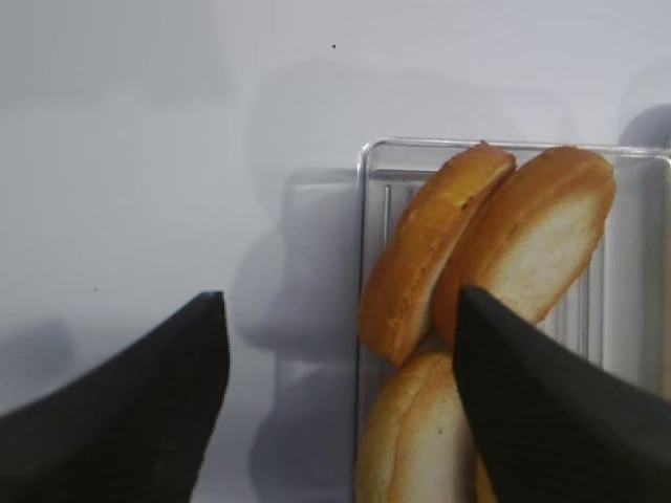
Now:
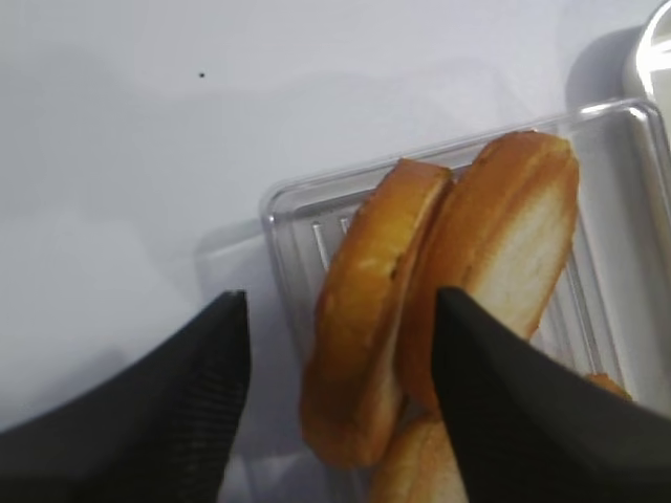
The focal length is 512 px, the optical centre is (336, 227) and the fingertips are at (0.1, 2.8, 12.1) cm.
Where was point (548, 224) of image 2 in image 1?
[579, 227]
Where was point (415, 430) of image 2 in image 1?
[430, 355]
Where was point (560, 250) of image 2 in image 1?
[580, 259]
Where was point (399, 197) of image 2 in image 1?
[479, 160]
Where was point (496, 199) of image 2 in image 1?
[550, 182]
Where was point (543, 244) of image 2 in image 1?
[570, 243]
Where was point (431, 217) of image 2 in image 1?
[496, 184]
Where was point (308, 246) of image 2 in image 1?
[378, 202]
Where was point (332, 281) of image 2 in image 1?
[418, 200]
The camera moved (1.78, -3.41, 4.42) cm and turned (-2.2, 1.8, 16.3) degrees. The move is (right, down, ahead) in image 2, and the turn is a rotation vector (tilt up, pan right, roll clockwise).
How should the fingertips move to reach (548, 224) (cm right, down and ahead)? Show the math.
In image 1: (579, 227)
Lens distortion: small
Corrected for the turn = (579, 227) rotated by (2.2, -1.8, -16.3) degrees = (548, 142)
Shift in y = 142 - 224 = -82 px
Pixels from centre = 142 - 227 = -85 px
Depth = (focal length * move down - pixels from centre * move ahead) / shift = (512 * (-3.41) - (-85) * 4.42) / (-82) = (-1745.92 - (-375.7)) / (-82) = -1370.22 / (-82) = 16.7 cm
Right of the camera = (x - centre x) * depth / focal length = (548 - 336) * 16.7 / 512 = 6.9 cm
Down from the camera = (y - centre y) * depth / focal length = (224 - 227) * 16.7 / 512 = -0.1 cm
Offset = (right, down, depth) - fingertips = (6.9, -0.1, 16.7) - (0.1, 2.8, 12.1) = (6.8, -2.9, 4.6) cm
Between the fingers? no
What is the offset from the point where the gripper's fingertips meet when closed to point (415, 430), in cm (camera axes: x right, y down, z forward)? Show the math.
In image 1: (430, 355)
Lens distortion: small
Corrected for the turn = (430, 355) rotated by (2.2, -1.8, -16.3) degrees = (442, 305)
Shift in y = 305 - 430 = -125 px
Pixels from centre = 305 - 227 = 78 px
Depth = (focal length * move down - pixels from centre * move ahead) / shift = (512 * (-3.41) - 78 * 4.42) / (-125) = (-1745.92 - 344.76) / (-125) = -2090.68 / (-125) = 16.7 cm
Right of the camera = (x - centre x) * depth / focal length = (415 - 336) * 16.7 / 512 = 2.6 cm
Down from the camera = (y - centre y) * depth / focal length = (430 - 227) * 16.7 / 512 = 6.6 cm
Offset = (right, down, depth) - fingertips = (2.6, 6.6, 16.7) - (0.1, 2.8, 12.1) = (2.5, 3.8, 4.6) cm
Between the fingers? no
